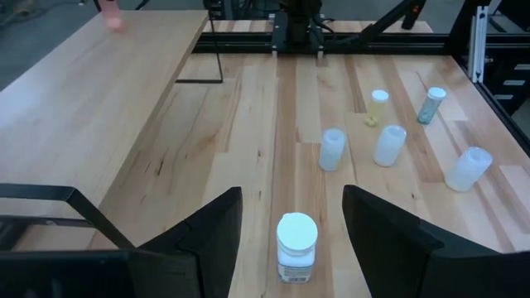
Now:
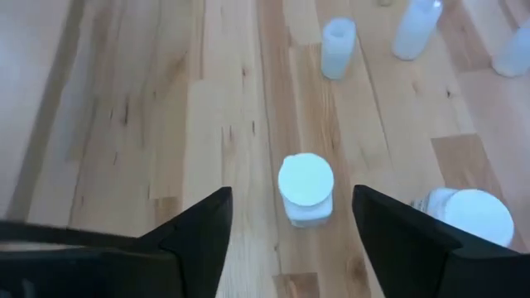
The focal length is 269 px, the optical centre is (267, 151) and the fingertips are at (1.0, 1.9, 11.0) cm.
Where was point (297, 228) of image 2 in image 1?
[283, 283]
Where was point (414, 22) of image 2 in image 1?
[388, 141]
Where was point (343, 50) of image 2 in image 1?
[336, 151]
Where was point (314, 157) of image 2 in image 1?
[306, 216]
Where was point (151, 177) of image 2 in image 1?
[170, 219]
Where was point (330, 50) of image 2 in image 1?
[326, 149]
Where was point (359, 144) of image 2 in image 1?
[341, 221]
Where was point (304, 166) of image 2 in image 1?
[297, 221]
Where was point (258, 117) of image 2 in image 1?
[265, 189]
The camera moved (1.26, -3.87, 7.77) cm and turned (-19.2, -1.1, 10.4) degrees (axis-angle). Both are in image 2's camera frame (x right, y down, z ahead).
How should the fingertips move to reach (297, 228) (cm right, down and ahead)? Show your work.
In image 1: (283, 283)
Lens distortion: small
Corrected for the turn = (283, 283) rotated by (19.2, 1.1, -10.4) degrees = (300, 179)
Parallax in y = 179 - 228 = -49 px
Pixels from centre = 179 - 151 = 28 px
Depth = (focal length * move down - pixels from centre * move ahead) / parallax = (269 * (-3.87) - 28 * 7.77) / (-49) = (-1041.03 - 217.56) / (-49) = -1258.59 / (-49) = 25.7 cm
Right of the camera = (x - centre x) * depth / focal length = (297 - 267) * 25.7 / 269 = 2.9 cm
Down from the camera = (y - centre y) * depth / focal length = (228 - 151) * 25.7 / 269 = 7.4 cm
From the fingertips = (right, down, depth) - fingertips = (2.9, 7.4, 25.7) - (1.0, 1.9, 11.0) = (1.9, 5.5, 14.7) cm
Between the fingers? no
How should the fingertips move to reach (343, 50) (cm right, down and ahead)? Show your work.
In image 1: (336, 151)
Lens distortion: small
Corrected for the turn = (336, 151) rotated by (19.2, 1.1, -10.4) degrees = (337, 43)
Parallax in y = 43 - 50 = -7 px, too small to triangulate
Depth by eye ~ 27.1 cm
Right of the camera = (x - centre x) * depth / focal length = (343 - 267) * 27.1 / 269 = 7.7 cm
Down from the camera = (y - centre y) * depth / focal length = (50 - 151) * 27.1 / 269 = -10.2 cm
From the fingertips = (right, down, depth) - fingertips = (7.7, -10.2, 27.1) - (1.0, 1.9, 11.0) = (6.7, -12.1, 16.1) cm
Between the fingers? no
